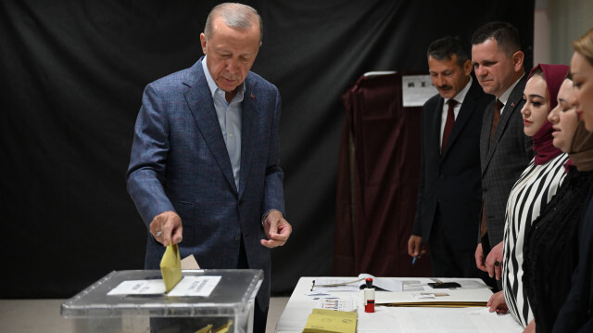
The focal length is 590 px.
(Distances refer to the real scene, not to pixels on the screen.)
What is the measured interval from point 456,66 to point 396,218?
142 centimetres

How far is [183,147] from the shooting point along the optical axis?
6.15ft

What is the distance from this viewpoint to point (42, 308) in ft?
14.8

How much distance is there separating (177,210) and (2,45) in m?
3.58

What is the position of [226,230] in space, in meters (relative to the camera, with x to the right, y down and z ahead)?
(-0.22, 0.20, 1.88)

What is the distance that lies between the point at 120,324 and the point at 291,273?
11.7 ft

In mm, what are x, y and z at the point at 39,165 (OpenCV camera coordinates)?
(-2049, -7, 4715)

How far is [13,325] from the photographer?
13.4ft

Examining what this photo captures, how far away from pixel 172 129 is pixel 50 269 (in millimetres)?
3430

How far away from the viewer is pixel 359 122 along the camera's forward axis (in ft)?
14.4

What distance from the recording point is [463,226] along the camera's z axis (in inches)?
121

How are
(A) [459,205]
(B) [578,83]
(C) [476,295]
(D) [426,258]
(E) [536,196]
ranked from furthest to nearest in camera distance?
(D) [426,258] > (A) [459,205] > (C) [476,295] > (E) [536,196] > (B) [578,83]

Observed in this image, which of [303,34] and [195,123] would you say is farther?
[303,34]

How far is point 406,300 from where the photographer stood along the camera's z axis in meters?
2.14

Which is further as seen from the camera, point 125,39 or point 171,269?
point 125,39

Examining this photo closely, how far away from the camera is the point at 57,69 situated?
4688 millimetres

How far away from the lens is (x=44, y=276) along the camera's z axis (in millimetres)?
4773

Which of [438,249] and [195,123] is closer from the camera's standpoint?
[195,123]

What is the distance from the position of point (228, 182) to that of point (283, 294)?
309 cm

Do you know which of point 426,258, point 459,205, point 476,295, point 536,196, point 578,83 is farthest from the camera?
point 426,258

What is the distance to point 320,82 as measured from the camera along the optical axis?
15.3 ft

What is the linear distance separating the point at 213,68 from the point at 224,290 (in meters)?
0.83

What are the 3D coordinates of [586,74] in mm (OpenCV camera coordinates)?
(601, -190, 1225)
